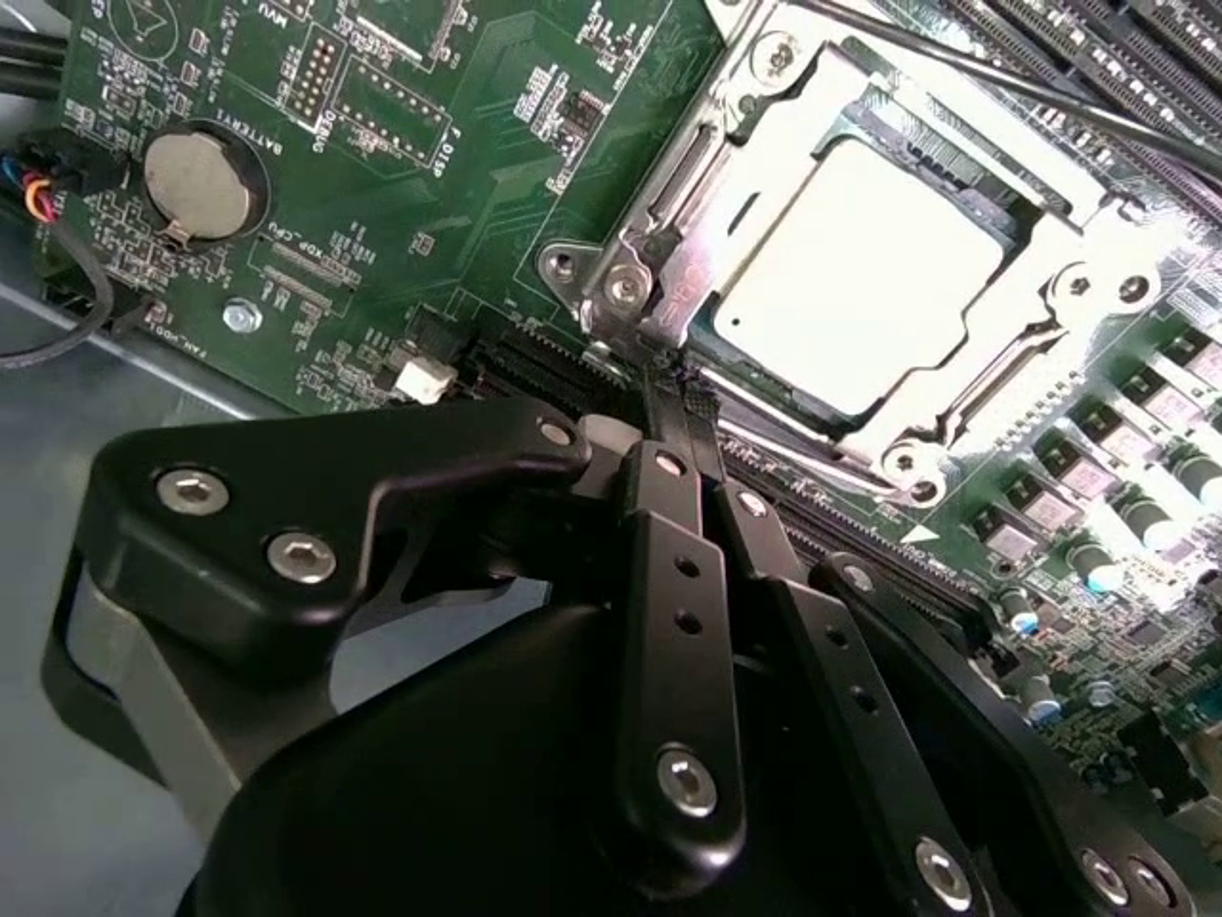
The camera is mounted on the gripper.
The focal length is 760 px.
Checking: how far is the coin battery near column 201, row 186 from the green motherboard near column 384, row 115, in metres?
Close to 0.037 metres.

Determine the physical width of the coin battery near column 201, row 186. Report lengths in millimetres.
About 23 millimetres across.

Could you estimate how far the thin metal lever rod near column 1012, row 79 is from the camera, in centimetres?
Roughly 12.5 centimetres from the viewpoint.

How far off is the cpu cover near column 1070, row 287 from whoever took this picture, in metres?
Estimated at 0.139 metres.

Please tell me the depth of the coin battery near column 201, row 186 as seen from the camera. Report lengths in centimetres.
That's 14.0 centimetres.

